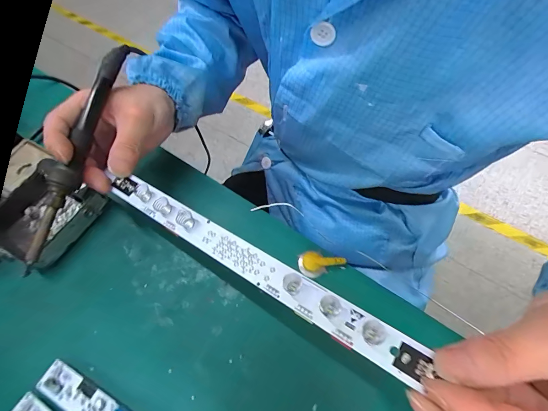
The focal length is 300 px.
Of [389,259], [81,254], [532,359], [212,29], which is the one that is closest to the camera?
[532,359]

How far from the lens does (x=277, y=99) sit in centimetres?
30.9

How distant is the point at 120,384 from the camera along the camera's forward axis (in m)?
0.236

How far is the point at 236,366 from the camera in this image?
243 millimetres

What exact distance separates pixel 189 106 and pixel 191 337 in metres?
0.226

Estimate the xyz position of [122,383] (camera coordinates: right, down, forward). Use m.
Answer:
(-0.119, 0.139, 0.236)

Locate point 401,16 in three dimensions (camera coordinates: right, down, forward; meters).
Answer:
(0.081, -0.121, 0.193)

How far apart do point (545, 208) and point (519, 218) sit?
0.108 meters

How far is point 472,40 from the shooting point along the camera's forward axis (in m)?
0.191

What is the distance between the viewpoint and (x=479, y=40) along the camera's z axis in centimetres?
18.9

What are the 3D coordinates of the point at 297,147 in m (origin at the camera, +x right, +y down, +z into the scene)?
(0.029, -0.071, 0.372)

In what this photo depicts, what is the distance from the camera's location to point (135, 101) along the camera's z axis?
268mm

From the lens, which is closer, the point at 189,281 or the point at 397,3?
the point at 397,3

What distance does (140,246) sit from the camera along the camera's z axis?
0.977 feet

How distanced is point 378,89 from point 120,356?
0.301 metres

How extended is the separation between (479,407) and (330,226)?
30.4cm

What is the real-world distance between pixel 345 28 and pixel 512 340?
0.224m

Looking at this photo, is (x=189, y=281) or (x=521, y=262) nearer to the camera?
(x=189, y=281)

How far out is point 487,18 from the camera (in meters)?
0.178

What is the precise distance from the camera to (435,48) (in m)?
0.199

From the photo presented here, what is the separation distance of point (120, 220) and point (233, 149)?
1.068 metres

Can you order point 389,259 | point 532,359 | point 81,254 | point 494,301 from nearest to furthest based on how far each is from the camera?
point 532,359 → point 81,254 → point 389,259 → point 494,301
